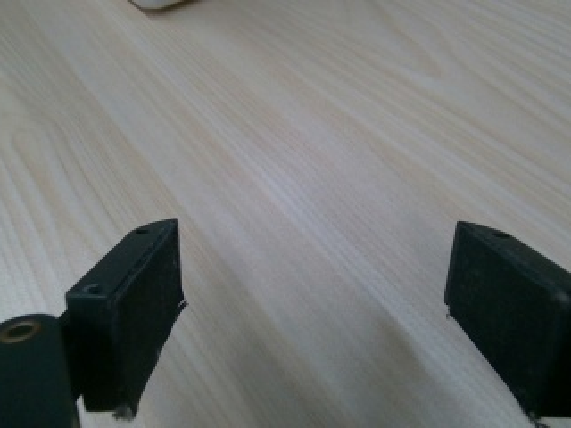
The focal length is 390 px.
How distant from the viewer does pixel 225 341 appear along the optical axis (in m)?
0.123

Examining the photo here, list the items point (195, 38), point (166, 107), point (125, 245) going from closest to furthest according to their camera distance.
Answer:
point (125, 245), point (166, 107), point (195, 38)

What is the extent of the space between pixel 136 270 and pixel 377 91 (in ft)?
0.468

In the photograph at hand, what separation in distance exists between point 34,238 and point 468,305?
0.475 feet

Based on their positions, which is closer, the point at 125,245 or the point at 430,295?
the point at 125,245

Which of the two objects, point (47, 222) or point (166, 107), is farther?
point (166, 107)

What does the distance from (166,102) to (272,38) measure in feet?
0.212

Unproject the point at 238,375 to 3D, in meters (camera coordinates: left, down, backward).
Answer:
(0.014, 0.049, -0.118)

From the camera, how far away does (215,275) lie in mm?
134

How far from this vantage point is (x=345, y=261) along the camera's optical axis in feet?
0.448

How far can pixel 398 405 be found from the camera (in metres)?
0.114

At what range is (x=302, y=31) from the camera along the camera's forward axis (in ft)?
0.655

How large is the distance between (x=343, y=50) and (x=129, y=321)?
16.8 centimetres

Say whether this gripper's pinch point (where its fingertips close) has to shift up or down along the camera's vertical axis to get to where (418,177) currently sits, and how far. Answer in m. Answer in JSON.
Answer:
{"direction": "up", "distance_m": 0.021}

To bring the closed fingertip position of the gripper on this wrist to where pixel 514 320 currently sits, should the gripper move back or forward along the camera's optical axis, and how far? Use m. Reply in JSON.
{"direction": "back", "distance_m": 0.037}

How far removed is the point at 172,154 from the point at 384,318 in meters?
0.104

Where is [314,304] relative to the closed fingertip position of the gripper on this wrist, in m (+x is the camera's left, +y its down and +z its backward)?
(-0.004, 0.023, -0.016)

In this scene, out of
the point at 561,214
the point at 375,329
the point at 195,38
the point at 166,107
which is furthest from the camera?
the point at 195,38

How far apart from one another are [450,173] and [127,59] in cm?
15.9

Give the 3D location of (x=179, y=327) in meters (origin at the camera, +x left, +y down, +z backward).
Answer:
(0.034, 0.037, -0.125)

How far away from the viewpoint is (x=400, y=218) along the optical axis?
5.71 inches

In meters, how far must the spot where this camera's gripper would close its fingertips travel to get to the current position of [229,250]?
0.037

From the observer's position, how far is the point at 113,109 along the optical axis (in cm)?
17.3

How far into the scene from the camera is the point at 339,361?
0.394 feet

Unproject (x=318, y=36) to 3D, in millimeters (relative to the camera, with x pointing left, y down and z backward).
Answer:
(-17, -90, -197)

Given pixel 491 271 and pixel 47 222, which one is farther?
pixel 47 222

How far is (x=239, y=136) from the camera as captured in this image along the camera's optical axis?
164mm
